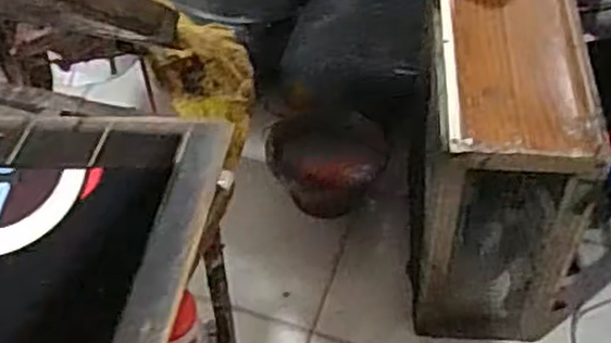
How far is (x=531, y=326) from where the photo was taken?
153.5 cm

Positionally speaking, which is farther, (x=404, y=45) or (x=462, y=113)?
(x=404, y=45)

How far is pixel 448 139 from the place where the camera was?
1.176 metres

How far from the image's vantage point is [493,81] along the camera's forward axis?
126.2 cm

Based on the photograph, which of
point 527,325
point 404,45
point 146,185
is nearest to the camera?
point 146,185

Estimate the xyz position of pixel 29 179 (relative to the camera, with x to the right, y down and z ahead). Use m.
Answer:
(-0.306, 0.009, 0.837)

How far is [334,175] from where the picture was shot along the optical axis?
1.706m

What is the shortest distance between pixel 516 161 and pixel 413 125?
0.585 metres

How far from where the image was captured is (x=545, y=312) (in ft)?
4.955

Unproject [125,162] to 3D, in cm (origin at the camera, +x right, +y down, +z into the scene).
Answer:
(-20.1, -1.0, 84.9)

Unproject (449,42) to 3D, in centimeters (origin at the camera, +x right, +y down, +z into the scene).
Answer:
(24.5, -22.0, 132.4)

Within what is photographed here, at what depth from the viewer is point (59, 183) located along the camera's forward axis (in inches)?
32.53

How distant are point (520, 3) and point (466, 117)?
334 millimetres

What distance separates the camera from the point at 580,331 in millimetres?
1604

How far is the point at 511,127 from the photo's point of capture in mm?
1176

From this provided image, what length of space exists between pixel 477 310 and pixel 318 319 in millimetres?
333

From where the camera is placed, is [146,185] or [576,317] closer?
[146,185]

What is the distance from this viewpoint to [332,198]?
172.0 centimetres

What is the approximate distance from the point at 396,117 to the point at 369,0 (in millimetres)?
272

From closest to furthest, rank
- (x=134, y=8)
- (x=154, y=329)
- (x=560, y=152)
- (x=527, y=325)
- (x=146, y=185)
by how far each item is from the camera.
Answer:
1. (x=154, y=329)
2. (x=134, y=8)
3. (x=146, y=185)
4. (x=560, y=152)
5. (x=527, y=325)

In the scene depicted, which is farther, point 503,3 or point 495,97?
point 503,3

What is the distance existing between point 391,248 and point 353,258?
9.5cm

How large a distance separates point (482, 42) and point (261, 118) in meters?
0.567
